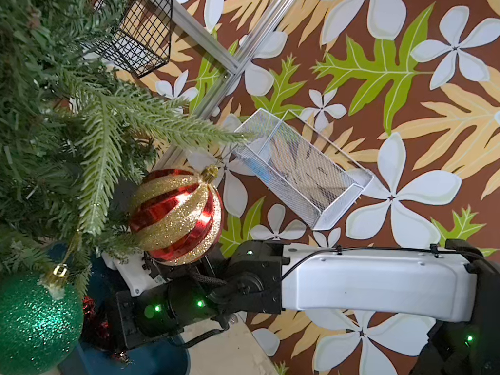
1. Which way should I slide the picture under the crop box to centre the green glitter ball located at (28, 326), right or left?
right
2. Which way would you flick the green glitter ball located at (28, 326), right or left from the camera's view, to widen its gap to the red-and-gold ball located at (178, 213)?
left
